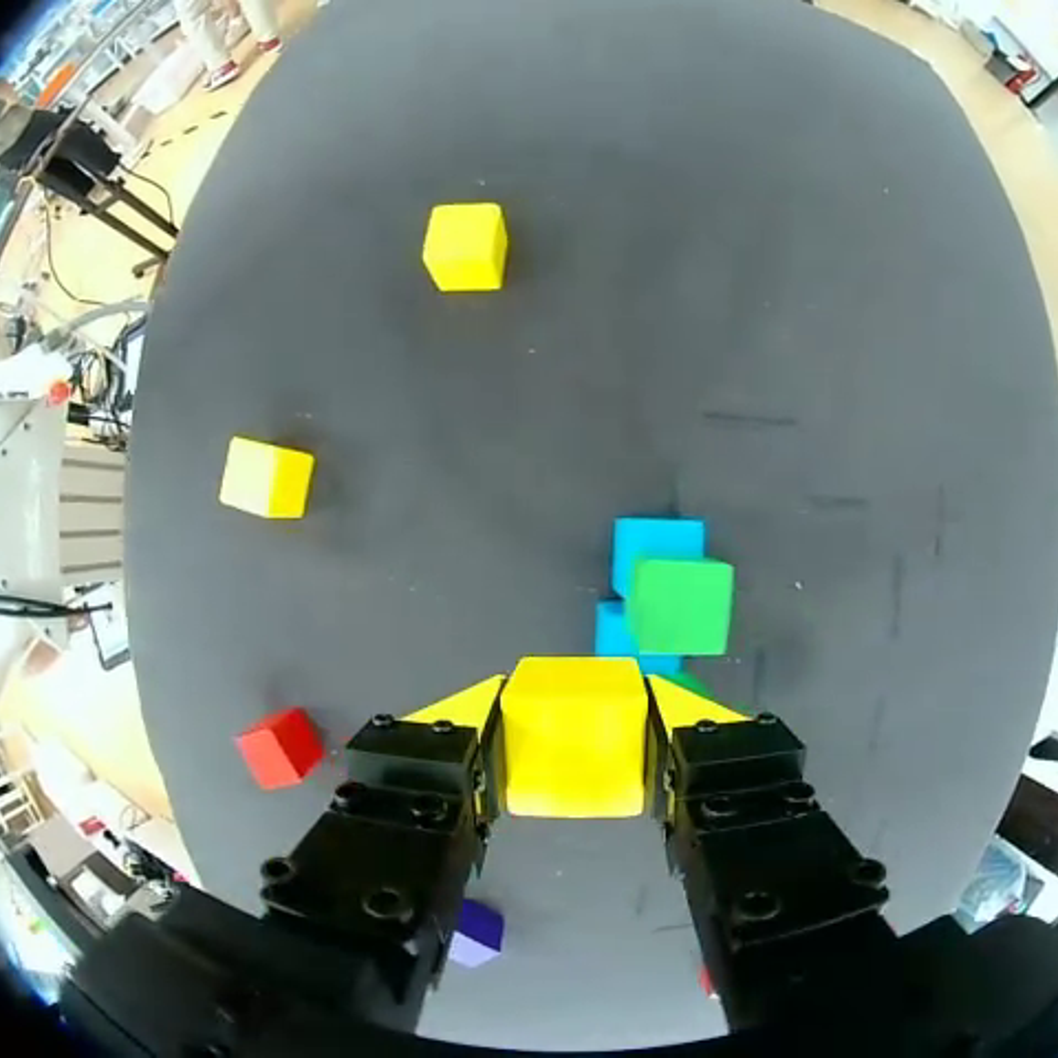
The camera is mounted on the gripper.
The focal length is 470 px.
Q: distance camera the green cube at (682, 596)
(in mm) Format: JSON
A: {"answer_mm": 140}
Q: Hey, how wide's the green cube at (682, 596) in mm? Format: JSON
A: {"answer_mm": 33}
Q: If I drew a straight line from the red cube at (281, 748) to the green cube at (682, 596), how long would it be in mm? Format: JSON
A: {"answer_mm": 191}
